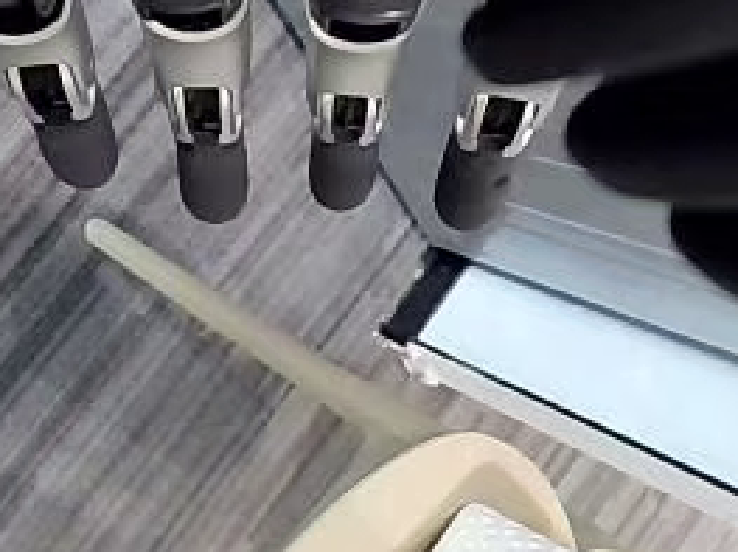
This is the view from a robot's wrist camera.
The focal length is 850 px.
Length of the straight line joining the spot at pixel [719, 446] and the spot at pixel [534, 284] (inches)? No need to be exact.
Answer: I'd say 11 in.
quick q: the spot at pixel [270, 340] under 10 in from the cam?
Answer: no
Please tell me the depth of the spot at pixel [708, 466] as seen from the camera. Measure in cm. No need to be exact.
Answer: Close to 83 cm.
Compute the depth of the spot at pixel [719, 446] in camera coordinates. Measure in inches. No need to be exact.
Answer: It's about 33 in away.
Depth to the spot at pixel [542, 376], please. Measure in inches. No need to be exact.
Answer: Close to 38 in.
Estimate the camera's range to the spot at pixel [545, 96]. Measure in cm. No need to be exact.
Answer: The camera is 11 cm from the spot at pixel [545, 96].
